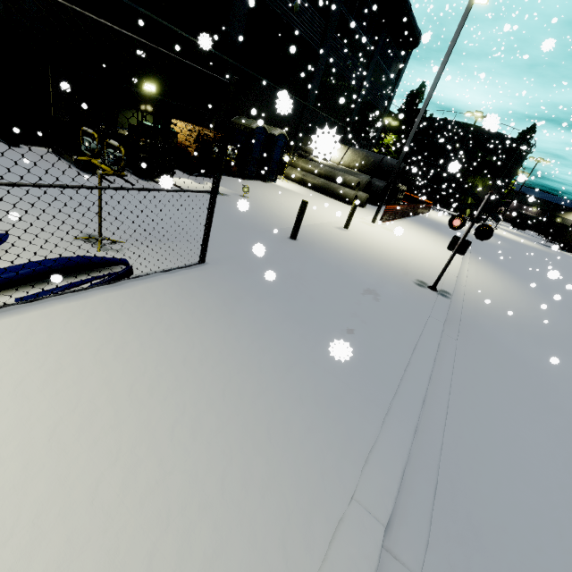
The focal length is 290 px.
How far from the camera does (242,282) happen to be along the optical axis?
17.5 feet

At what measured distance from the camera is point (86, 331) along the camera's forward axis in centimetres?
327

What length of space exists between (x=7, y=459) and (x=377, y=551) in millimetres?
2831

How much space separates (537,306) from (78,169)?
17249mm

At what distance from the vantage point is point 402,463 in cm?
296

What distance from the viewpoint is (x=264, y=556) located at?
201cm

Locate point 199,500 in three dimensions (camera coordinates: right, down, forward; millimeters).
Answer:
(-660, 1646, 2189)

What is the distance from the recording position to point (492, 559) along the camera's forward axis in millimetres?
2693

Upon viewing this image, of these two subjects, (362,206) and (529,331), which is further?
(362,206)

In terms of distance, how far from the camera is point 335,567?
2.05m

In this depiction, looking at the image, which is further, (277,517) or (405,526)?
(405,526)

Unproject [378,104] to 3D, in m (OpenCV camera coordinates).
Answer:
(9.61, -18.90, 29.72)

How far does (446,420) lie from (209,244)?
549 centimetres

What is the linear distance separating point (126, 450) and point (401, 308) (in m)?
5.79

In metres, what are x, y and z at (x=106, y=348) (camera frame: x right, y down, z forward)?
(-1.98, 0.69, 3.17)

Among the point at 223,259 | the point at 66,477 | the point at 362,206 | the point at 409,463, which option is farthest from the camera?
the point at 362,206

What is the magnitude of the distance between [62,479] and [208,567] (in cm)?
120

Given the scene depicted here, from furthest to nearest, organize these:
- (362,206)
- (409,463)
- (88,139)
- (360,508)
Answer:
(362,206)
(88,139)
(409,463)
(360,508)

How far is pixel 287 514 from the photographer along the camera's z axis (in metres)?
2.28

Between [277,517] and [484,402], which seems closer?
[277,517]

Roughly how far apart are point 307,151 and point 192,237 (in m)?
19.9

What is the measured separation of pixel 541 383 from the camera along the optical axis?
5930 millimetres

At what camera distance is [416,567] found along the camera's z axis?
7.84ft
